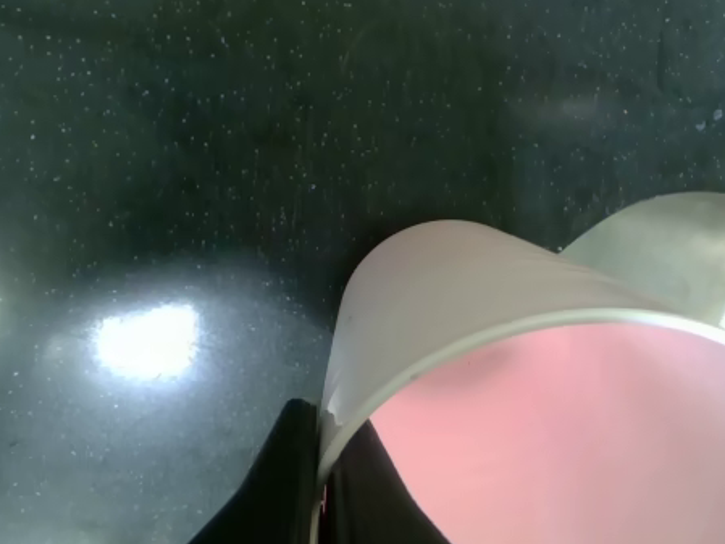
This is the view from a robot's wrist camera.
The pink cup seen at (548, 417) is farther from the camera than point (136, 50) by 2.8cm.
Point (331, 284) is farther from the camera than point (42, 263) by 3.1cm.
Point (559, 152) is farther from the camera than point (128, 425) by 2.5cm.
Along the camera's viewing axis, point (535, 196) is 16.4cm out.
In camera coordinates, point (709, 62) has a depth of 17.1cm.
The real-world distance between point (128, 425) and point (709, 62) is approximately 20.1cm.
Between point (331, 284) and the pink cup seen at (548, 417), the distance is 6.6cm.
